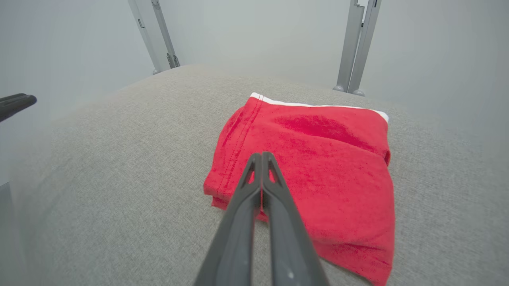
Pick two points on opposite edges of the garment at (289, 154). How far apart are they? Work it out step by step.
Physical size ≈ 15.7 cm
Endpoints: (226, 123), (393, 206)
Apparent size = sqrt((393 - 226)^2 + (206 - 123)^2) = 186 px
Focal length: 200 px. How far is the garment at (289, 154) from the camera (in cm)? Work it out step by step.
Depth = focal length * physical size / apparent size = 200 * 15.7 / 186 = 16.9 cm
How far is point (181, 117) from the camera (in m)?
0.323
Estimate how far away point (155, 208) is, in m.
0.201
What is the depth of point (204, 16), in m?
0.866
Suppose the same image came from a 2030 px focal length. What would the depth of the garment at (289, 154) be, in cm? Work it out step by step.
Depth = focal length * physical size / apparent size = 2030 * 15.7 / 186 = 171.3 cm
